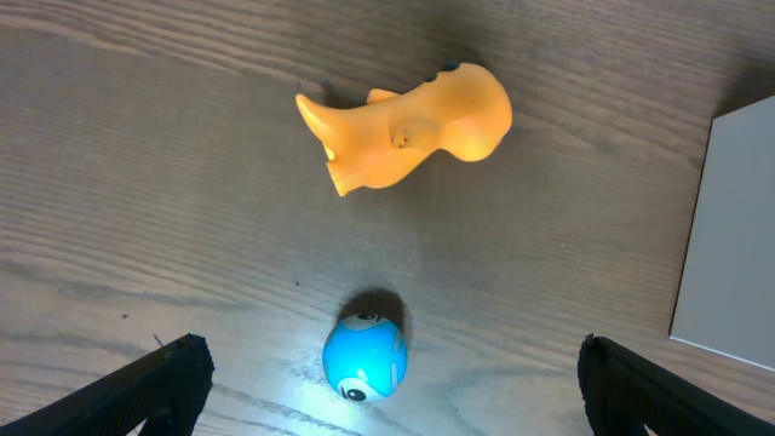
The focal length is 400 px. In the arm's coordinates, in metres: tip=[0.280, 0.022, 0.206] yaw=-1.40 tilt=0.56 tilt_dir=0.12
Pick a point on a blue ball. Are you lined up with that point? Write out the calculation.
Blue ball: pixel (365, 351)
Spot straight below the gripper: (379, 288)
Gap right in the image ≈ -0.009 m
Gap up in the image ≈ -0.036 m
Image right, in the arm's axes = (cos(yaw), sin(yaw)) = (cos(-1.40), sin(-1.40)) = (0.170, -0.985)
Image up, in the arm's axes = (-sin(yaw), cos(yaw)) = (0.985, 0.170)
Move = gap right · image right + gap up · image up = -0.009 · (0.170, -0.985) + (-0.036) · (0.985, 0.170) = (-0.037, 0.003) m
Target = tip + move = (0.280, 0.022) + (-0.037, 0.003) = (0.243, 0.025) m
Length of the move = √((-0.037)² + 0.003²) = 0.037 m
Lined up (within 0.02 m)? 0.037 ≥ 0.02, so no
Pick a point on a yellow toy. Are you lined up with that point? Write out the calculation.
Yellow toy: pixel (451, 115)
Spot straight below the gripper: (379, 288)
Gap right in the image ≈ 0.045 m
Gap up in the image ≈ 0.119 m
Image right, in the arm's axes = (cos(yaw), sin(yaw)) = (cos(-1.40), sin(-1.40)) = (0.170, -0.985)
Image up, in the arm's axes = (-sin(yaw), cos(yaw)) = (0.985, 0.170)
Move = gap right · image right + gap up · image up = 0.045 · (0.170, -0.985) + 0.119 · (0.985, 0.170) = (0.125, -0.024) m
Target = tip + move = (0.280, 0.022) + (0.125, -0.024) = (0.405, -0.002) m
Length of the move = √(0.125² + (-0.024)²) = 0.127 m
Lined up (within 0.02 m)? 0.127 ≥ 0.02, so no
